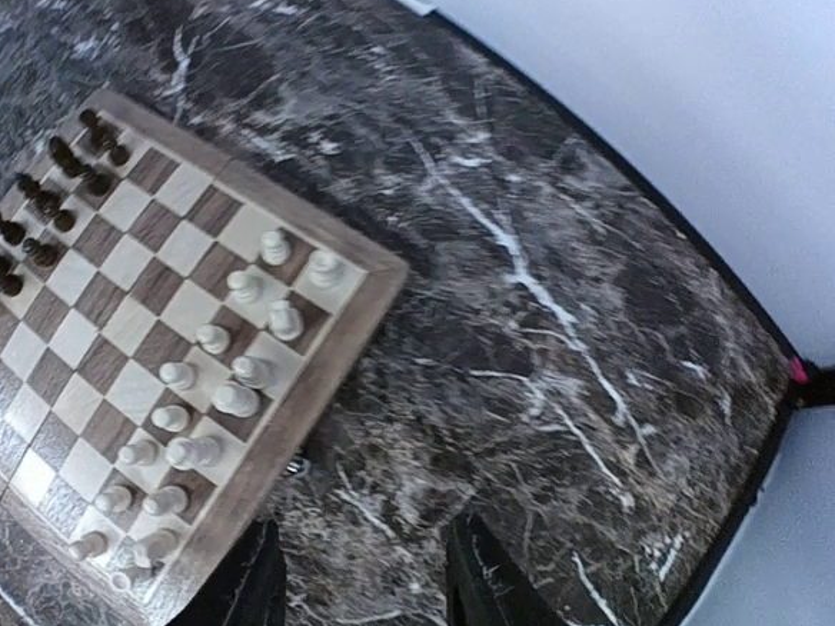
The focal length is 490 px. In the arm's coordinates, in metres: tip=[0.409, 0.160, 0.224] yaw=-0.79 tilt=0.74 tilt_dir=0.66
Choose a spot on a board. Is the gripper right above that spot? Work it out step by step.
Board: pixel (67, 390)
Going straight down, the gripper lands at: (331, 465)
Error right in the picture ≈ -0.170 m
Error up in the picture ≈ 0.039 m
Picture right, in the arm's axes = (cos(yaw), sin(yaw)) = (cos(-0.79), sin(-0.79)) = (0.704, -0.710)
Picture up, in the arm's axes = (-sin(yaw), cos(yaw)) = (0.710, 0.704)
Move = error right * picture right + error up * picture up = -0.170 * (0.704, -0.710) + 0.039 * (0.710, 0.704) = (-0.092, 0.148) m
Goal = tip + move = (0.409, 0.160) + (-0.092, 0.148) = (0.317, 0.308) m
Length of the move = sqrt((-0.092)^2 + 0.148^2) = 0.174 m
Lined up (within 0.02 m)? 0.174 >= 0.02, so no
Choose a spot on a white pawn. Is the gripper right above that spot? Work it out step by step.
White pawn: pixel (236, 400)
Going straight down, the gripper lands at: (331, 465)
Error right in the picture ≈ -0.055 m
Error up in the picture ≈ 0.039 m
Picture right, in the arm's axes = (cos(yaw), sin(yaw)) = (cos(-0.79), sin(-0.79)) = (0.704, -0.710)
Picture up, in the arm's axes = (-sin(yaw), cos(yaw)) = (0.710, 0.704)
Move = error right * picture right + error up * picture up = -0.055 * (0.704, -0.710) + 0.039 * (0.710, 0.704) = (-0.011, 0.067) m
Goal = tip + move = (0.409, 0.160) + (-0.011, 0.067) = (0.398, 0.227) m
Length of the move = sqrt((-0.011)^2 + 0.067^2) = 0.068 m
Lined up (within 0.02 m)? 0.068 >= 0.02, so no
